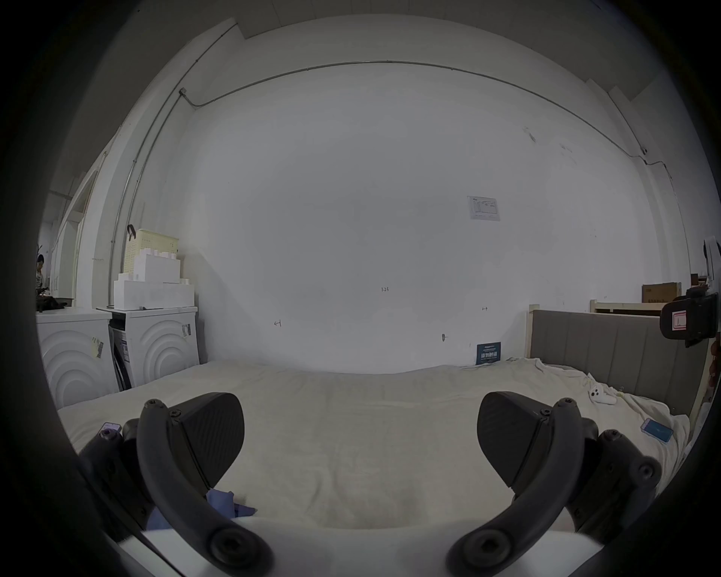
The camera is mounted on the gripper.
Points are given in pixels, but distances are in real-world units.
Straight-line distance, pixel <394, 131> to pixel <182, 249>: 1.83 m.
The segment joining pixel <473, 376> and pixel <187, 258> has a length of 2.04 m.
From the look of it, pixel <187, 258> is 1.28 m from the camera.
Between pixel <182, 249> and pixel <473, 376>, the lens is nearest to pixel <473, 376>.
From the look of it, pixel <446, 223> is 1.17 m from the camera.
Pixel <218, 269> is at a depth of 1.26 m.
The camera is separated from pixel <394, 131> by 1.21 m.
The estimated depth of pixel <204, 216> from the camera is 1.28 m.
